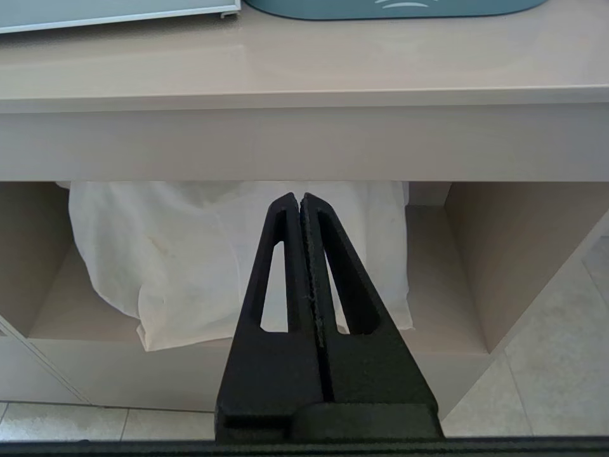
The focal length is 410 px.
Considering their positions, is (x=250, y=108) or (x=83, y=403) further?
(x=83, y=403)

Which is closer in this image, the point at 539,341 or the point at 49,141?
the point at 49,141

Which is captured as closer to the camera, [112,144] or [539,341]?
[112,144]

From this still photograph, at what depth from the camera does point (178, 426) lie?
3.257 feet

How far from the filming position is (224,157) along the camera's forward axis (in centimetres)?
38.7

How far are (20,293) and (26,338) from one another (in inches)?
3.37

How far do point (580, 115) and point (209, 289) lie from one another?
1.743 feet

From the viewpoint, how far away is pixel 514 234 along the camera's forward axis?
2.105 ft

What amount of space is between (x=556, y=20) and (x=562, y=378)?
0.989 metres

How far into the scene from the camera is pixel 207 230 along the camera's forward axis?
1.996 feet

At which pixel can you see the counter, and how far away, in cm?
(264,70), 35.4 cm

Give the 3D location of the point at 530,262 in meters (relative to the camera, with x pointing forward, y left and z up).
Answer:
(0.601, -0.310, -0.047)

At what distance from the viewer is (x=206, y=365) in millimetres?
774

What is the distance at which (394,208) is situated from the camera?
0.621 m

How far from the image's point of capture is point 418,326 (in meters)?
0.747

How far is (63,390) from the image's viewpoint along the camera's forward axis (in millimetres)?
904

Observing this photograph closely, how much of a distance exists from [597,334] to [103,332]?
1231 millimetres

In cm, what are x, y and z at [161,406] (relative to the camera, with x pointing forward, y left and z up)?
(97.6, 35.0, -43.4)
